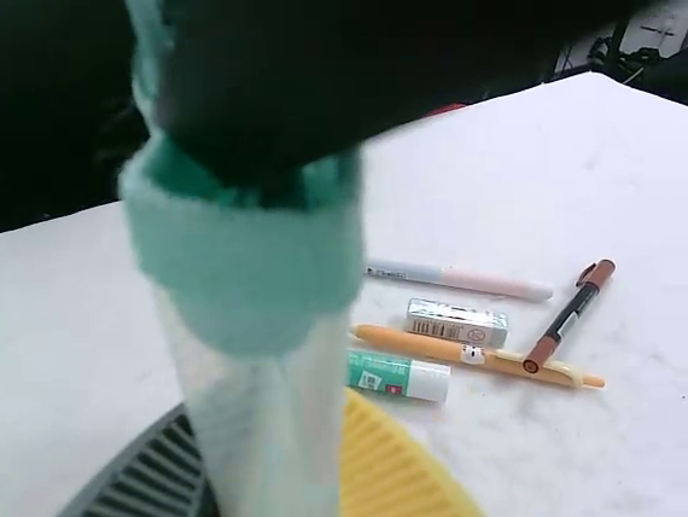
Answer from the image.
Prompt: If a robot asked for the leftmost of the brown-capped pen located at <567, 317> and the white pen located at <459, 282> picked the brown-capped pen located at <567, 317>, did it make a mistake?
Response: Yes

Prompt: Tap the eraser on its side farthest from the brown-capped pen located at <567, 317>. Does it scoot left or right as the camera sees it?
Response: Right

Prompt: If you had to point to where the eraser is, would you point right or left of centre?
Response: Right

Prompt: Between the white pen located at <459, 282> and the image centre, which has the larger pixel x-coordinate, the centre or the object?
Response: The object

